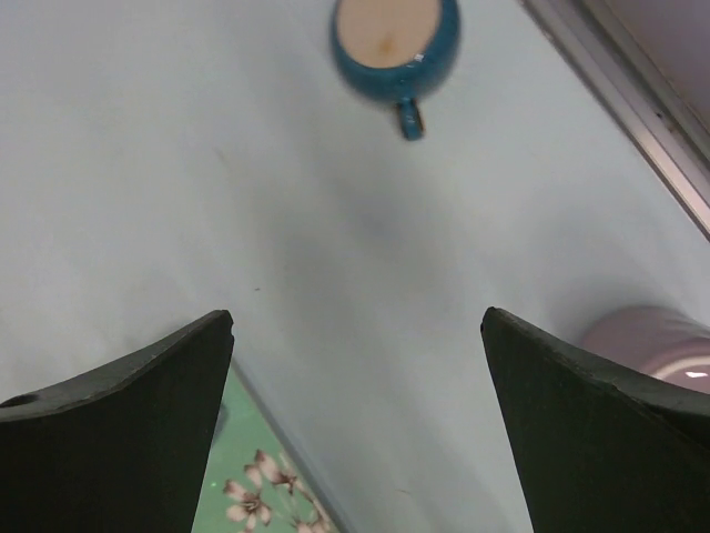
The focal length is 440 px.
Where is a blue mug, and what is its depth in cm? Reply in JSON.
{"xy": [363, 43], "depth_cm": 26.5}
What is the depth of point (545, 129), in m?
0.30
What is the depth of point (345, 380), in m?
0.35
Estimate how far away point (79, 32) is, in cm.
38.7
